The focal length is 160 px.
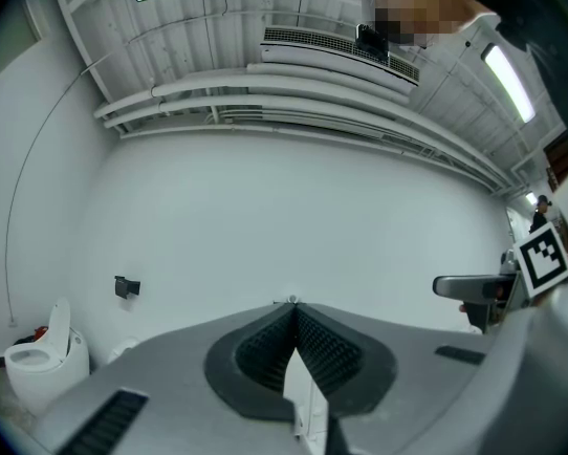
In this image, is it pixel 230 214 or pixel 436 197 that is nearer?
pixel 230 214

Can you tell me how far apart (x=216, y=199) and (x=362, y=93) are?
4.416ft

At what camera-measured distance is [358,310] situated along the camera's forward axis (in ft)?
2.934

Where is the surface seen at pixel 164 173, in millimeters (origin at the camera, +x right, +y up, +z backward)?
(-1065, 469, -1175)

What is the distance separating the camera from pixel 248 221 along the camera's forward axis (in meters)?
1.060

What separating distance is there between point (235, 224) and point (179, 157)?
90.3 centimetres

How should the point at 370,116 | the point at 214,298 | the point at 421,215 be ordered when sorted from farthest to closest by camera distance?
1. the point at 421,215
2. the point at 370,116
3. the point at 214,298

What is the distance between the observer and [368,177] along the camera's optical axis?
125.2cm

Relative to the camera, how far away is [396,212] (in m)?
1.152

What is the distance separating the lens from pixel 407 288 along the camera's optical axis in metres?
0.945

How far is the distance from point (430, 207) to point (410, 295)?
2.990 ft

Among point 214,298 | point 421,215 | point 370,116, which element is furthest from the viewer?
point 421,215

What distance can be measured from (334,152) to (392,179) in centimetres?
61.0

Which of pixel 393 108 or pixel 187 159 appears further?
pixel 187 159

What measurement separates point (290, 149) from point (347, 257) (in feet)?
3.332

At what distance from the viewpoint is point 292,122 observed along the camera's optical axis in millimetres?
1298

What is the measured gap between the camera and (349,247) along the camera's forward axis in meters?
1.032

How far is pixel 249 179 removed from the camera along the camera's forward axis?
1.177 metres

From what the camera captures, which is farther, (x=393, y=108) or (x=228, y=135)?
(x=228, y=135)

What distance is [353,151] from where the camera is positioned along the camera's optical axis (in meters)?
1.353

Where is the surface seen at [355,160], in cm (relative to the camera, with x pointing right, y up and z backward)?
(66.2, 61.7, -131.0)

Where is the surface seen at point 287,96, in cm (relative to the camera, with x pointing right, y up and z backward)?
(1.9, 101.9, -101.8)

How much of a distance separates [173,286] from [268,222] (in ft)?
2.508
